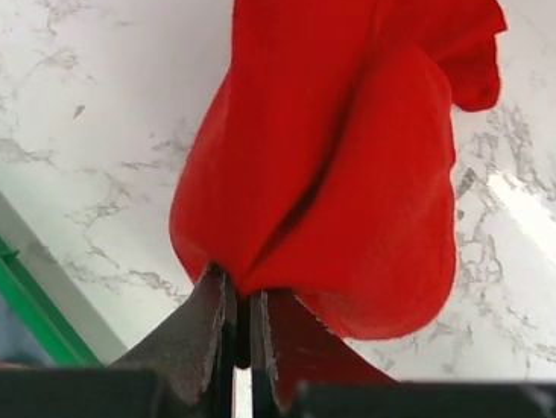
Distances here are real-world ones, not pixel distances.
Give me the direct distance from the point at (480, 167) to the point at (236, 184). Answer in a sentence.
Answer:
Measured point to point, the point at (480, 167) and the point at (236, 184) are 33.4 centimetres apart.
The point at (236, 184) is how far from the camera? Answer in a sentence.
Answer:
In this image, the depth of the point at (236, 184) is roughly 13.6 centimetres.
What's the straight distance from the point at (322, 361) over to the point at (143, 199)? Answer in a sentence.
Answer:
distance from the point at (322, 361) to the point at (143, 199) is roughly 38.4 centimetres
